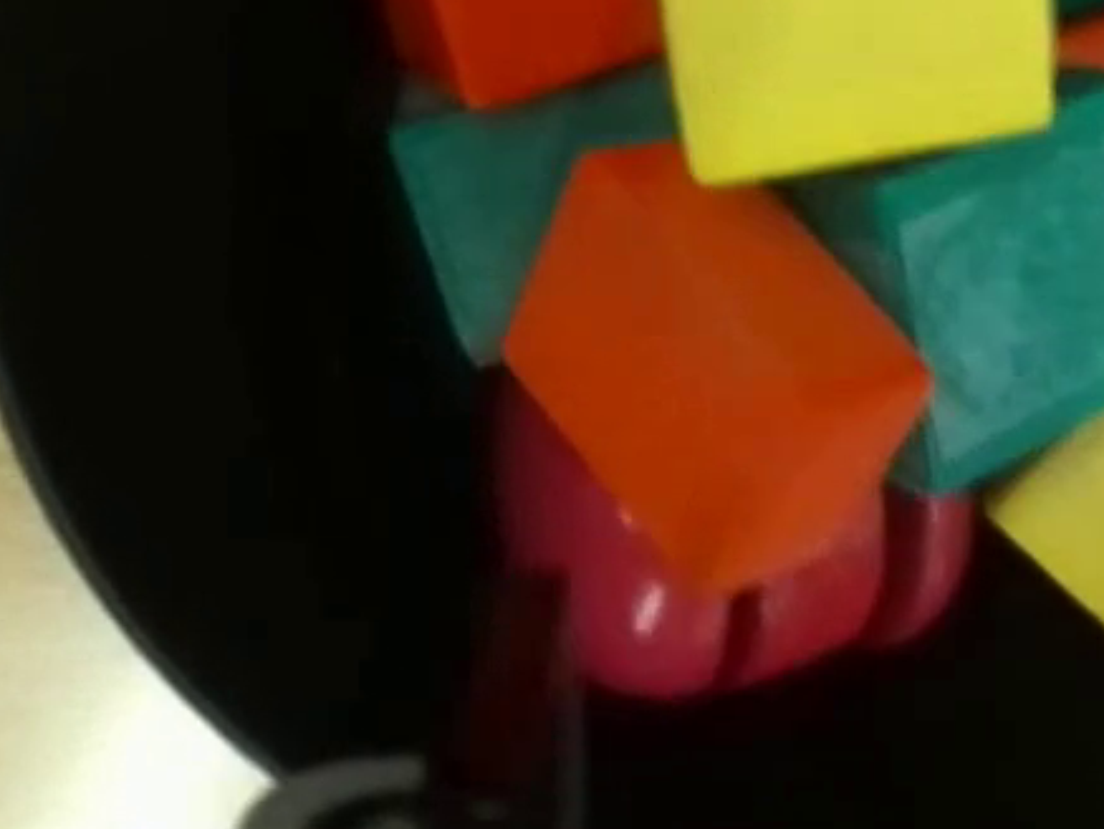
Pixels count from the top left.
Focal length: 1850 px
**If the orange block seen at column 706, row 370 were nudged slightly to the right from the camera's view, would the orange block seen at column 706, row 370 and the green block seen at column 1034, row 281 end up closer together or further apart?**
Closer together.

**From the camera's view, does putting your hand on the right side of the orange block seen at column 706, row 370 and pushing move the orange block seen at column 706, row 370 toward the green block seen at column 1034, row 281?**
No.

